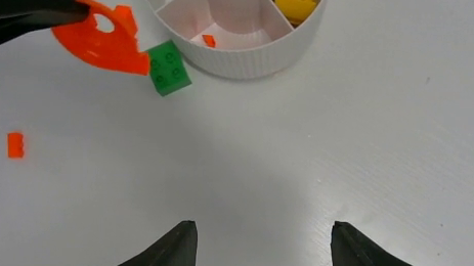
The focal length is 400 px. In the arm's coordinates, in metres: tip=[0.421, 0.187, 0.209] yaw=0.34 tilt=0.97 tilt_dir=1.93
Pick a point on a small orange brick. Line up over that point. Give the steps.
Small orange brick: pixel (15, 139)
Going straight down, the gripper lands at: (273, 221)
Error right in the picture ≈ -0.245 m
Error up in the picture ≈ 0.079 m
Picture right, in the arm's axes = (cos(yaw), sin(yaw)) = (cos(0.34), sin(0.34)) = (0.943, 0.333)
Picture up, in the arm's axes = (-sin(yaw), cos(yaw)) = (-0.333, 0.943)
Move = error right × picture right + error up × picture up = -0.245 × (0.943, 0.333) + 0.079 × (-0.333, 0.943) = (-0.257, -0.007) m
New position = tip + move = (0.421, 0.187) + (-0.257, -0.007) = (0.164, 0.180) m
Distance to move = √((-0.257)² + (-0.007)²) = 0.257 m
Lined up before moving (within 0.02 m)? 0.257 ≥ 0.02, so no
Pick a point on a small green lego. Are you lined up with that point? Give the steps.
Small green lego: pixel (168, 74)
Going straight down, the gripper lands at: (273, 221)
Error right in the picture ≈ -0.095 m
Error up in the picture ≈ 0.136 m
Picture right, in the arm's axes = (cos(yaw), sin(yaw)) = (cos(0.34), sin(0.34)) = (0.943, 0.333)
Picture up, in the arm's axes = (-sin(yaw), cos(yaw)) = (-0.333, 0.943)
Move = error right × picture right + error up × picture up = -0.095 × (0.943, 0.333) + 0.136 × (-0.333, 0.943) = (-0.135, 0.097) m
New position = tip + move = (0.421, 0.187) + (-0.135, 0.097) = (0.286, 0.284) m
Distance to move = √((-0.135)² + 0.097²) = 0.166 m
Lined up (within 0.02 m)? 0.166 ≥ 0.02, so no
